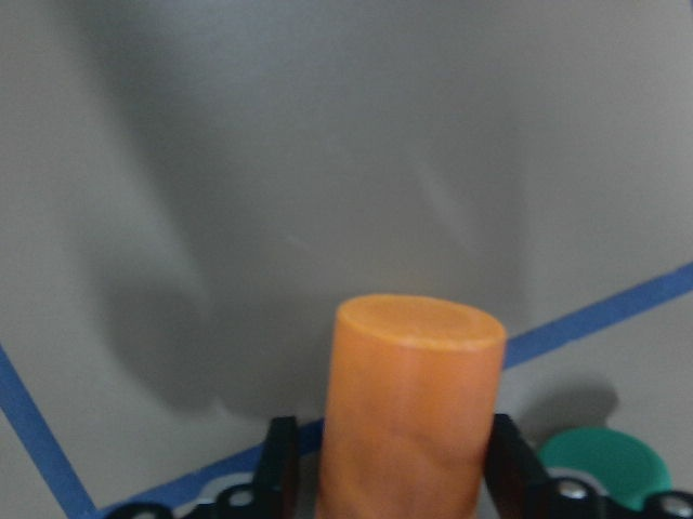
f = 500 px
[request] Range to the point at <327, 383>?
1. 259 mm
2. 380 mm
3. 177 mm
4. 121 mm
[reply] 3
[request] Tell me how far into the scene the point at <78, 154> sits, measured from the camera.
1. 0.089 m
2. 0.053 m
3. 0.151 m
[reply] 3
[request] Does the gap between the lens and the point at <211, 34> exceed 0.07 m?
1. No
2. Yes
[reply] 2
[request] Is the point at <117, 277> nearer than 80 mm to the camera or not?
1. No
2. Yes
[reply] 1
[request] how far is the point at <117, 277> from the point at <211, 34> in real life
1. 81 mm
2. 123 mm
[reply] 1
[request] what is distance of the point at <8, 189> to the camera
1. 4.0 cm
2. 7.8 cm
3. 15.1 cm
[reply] 3
